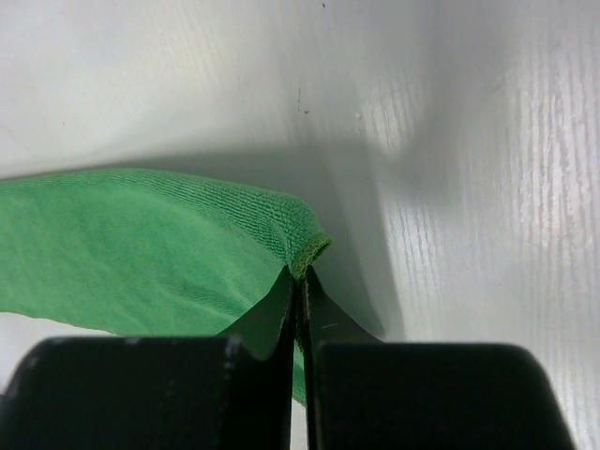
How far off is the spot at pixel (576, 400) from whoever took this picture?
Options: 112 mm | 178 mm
178 mm
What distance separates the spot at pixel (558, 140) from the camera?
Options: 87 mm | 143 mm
143 mm
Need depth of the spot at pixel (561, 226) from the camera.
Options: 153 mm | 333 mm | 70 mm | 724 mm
153 mm
